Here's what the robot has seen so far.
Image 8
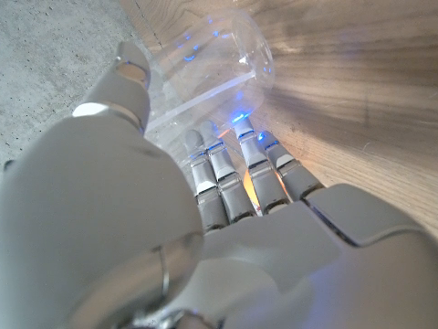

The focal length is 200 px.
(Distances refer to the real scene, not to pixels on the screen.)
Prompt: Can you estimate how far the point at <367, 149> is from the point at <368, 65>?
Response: Approximately 6.3 centimeters.

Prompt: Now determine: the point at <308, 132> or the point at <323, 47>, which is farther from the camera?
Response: The point at <308, 132>.

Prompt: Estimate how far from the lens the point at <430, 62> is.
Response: Approximately 8.8 centimeters.

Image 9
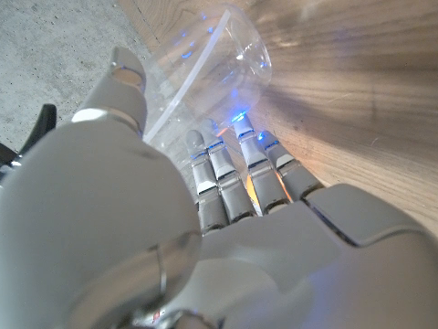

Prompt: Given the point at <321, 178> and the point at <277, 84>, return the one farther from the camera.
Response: The point at <321, 178>.

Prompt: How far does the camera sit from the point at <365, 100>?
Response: Approximately 12.6 centimeters.

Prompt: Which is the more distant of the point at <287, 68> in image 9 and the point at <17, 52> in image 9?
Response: The point at <17, 52> in image 9.

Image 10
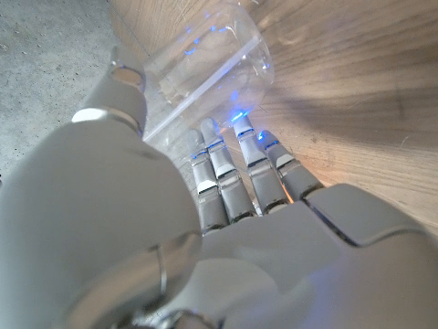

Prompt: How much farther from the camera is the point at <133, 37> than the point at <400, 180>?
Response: Approximately 39.9 centimeters.

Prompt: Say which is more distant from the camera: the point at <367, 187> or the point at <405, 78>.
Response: The point at <367, 187>.

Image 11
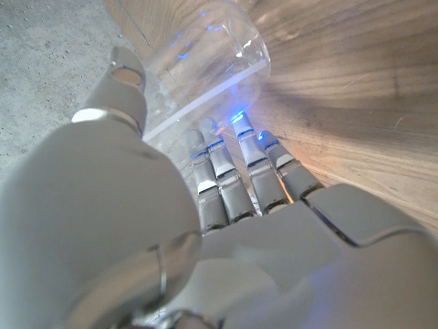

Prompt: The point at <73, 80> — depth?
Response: Approximately 69.3 centimeters.

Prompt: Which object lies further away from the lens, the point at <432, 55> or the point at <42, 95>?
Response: The point at <42, 95>.

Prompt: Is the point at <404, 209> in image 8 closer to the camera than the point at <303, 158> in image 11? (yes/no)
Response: Yes.

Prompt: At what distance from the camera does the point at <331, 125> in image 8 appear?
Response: Approximately 16.9 centimeters.

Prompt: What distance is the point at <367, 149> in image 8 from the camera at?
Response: Approximately 15.0 centimeters.

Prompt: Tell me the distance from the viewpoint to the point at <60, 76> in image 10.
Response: Approximately 67.9 centimeters.

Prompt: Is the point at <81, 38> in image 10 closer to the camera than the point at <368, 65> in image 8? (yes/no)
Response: No.

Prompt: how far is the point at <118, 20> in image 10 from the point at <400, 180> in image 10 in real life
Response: Approximately 67.3 centimeters.

